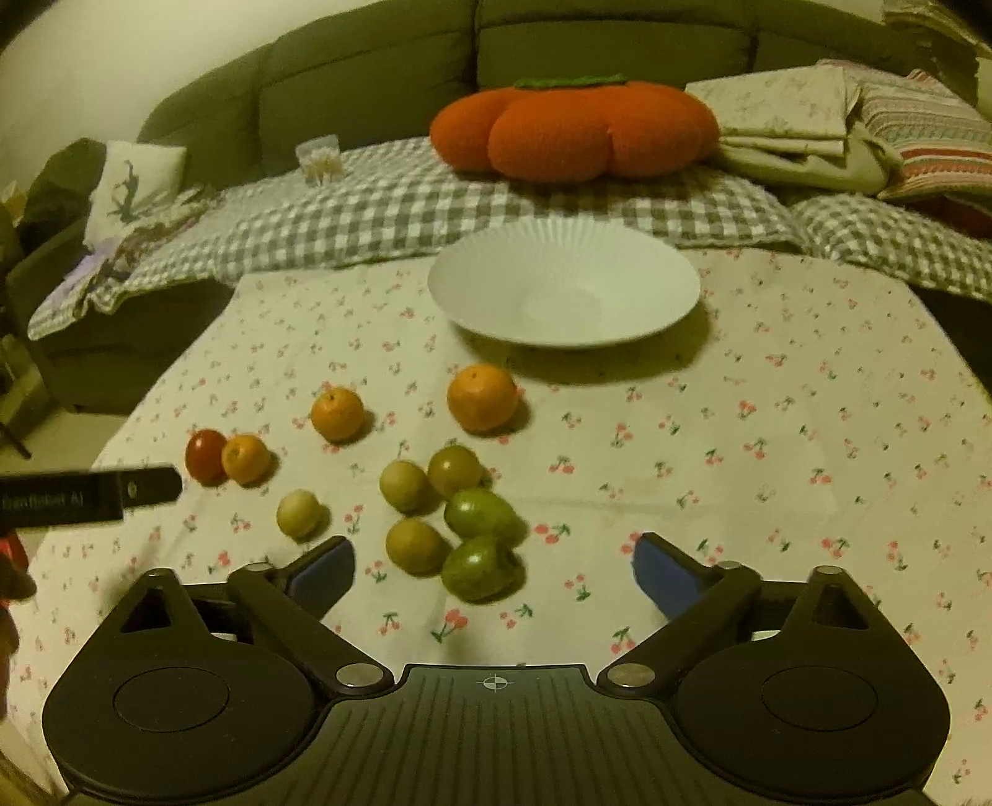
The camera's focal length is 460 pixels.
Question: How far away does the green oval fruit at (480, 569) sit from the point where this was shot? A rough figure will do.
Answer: 7 inches.

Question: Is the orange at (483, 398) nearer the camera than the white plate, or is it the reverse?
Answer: The orange, I think.

